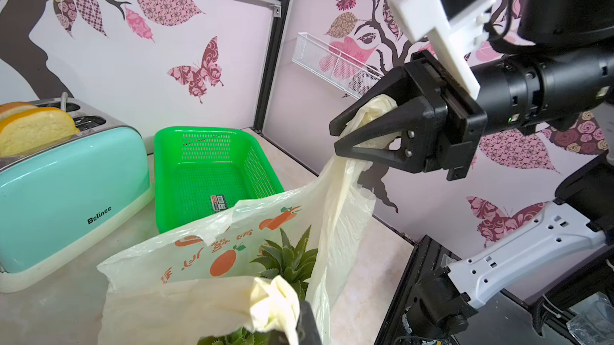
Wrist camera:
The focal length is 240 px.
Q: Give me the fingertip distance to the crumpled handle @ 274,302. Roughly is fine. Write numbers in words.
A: Two centimetres.
